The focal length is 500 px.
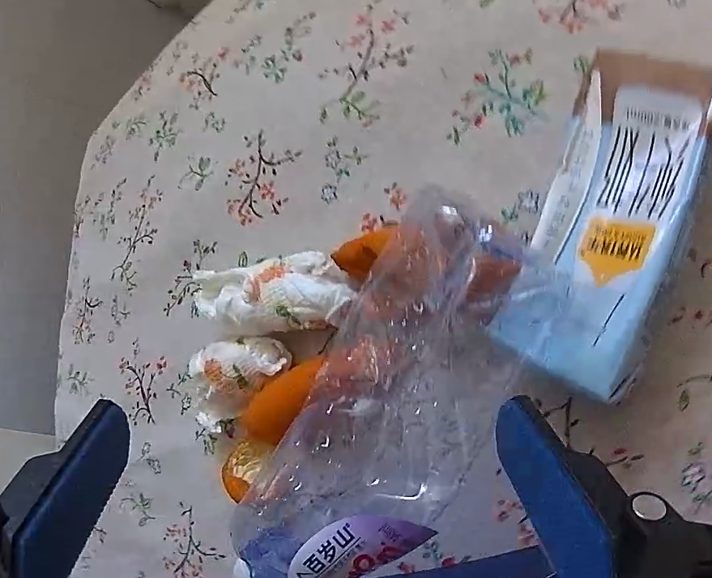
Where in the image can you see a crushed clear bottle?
(389, 409)

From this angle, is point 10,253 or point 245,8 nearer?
point 245,8

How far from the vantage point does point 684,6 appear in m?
0.165

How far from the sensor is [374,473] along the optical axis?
150 mm

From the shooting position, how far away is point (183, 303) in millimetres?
294

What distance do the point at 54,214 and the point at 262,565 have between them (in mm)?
571

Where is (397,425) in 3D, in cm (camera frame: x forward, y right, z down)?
(15.5, 1.4, 4.3)

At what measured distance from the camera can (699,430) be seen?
0.137 m

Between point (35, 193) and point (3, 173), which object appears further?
point (35, 193)

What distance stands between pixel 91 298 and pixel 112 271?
3.8 centimetres

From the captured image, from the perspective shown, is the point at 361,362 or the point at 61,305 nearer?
the point at 361,362

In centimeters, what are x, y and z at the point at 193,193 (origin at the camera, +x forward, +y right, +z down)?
(30.2, -10.3, -6.1)

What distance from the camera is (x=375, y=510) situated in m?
0.145

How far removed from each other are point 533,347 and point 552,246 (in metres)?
0.036

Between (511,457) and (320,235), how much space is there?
0.165 m

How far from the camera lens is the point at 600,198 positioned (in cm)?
15.4

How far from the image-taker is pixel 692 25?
16.2 cm

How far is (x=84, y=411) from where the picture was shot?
0.325 m
